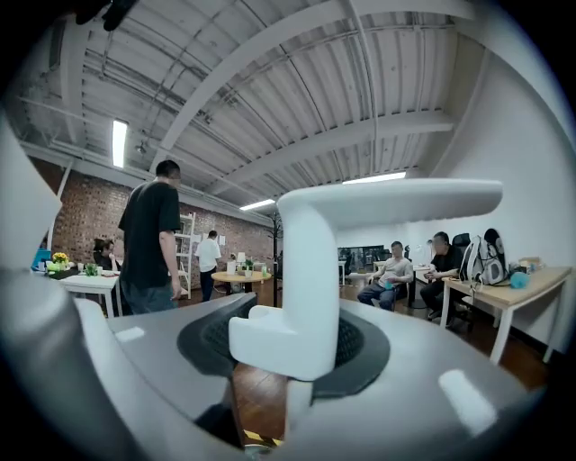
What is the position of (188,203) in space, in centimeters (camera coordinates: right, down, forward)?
(-259.1, -63.8, 321.0)

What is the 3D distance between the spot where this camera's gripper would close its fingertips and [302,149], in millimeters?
2395

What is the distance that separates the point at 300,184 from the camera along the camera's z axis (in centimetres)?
366.2

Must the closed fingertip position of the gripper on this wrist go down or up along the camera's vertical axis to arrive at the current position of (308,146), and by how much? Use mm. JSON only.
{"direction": "up", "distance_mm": 1382}

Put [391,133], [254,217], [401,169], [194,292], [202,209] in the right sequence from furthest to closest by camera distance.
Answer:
[254,217], [202,209], [194,292], [401,169], [391,133]

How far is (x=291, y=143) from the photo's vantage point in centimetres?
222.2

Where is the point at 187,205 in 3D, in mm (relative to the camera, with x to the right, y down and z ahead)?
(-2678, -603, 3282)

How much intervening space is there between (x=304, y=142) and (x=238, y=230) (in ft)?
12.13

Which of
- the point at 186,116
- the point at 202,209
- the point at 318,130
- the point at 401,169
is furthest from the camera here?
the point at 202,209

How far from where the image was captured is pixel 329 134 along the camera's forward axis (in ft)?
5.99

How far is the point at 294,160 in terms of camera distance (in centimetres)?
221.6

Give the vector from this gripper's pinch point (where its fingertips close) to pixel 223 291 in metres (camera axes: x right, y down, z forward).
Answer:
(-1.708, 1.754, 3.344)

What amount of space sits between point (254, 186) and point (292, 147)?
1.95m

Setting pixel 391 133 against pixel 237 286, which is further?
pixel 237 286

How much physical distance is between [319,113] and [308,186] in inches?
89.79

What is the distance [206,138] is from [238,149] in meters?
0.62

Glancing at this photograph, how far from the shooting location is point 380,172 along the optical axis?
2.86 m

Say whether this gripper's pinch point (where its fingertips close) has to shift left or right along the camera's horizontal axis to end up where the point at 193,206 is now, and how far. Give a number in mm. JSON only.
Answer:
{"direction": "left", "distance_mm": 2581}

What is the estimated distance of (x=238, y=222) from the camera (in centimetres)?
479.0

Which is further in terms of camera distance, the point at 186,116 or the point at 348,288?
the point at 348,288

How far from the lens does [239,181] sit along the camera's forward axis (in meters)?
2.87

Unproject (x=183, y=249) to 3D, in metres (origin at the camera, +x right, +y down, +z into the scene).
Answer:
(-2.613, 0.580, 3.017)

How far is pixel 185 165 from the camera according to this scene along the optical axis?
252.1cm

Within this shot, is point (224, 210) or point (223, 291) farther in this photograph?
point (224, 210)

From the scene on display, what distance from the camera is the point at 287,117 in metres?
1.69

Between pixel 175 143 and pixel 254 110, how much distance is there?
1.63 metres

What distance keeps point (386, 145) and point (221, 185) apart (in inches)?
147.46
